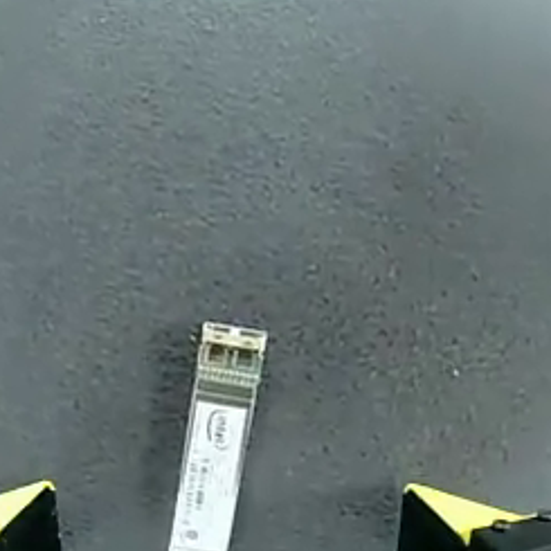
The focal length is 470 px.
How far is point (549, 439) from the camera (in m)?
0.11
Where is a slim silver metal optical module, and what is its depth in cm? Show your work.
Location: (232, 351)
Edge pixels: (187, 439), (242, 447)
Span in the image = sqrt((242 - 187)^2 + (447 - 439)^2) = 56 px
Real span: about 1.2 cm
Distance = focal length * real span / span in the image = 470 * 1.2 / 56 = 10.1 cm
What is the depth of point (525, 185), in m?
0.11
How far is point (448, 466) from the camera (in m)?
0.11
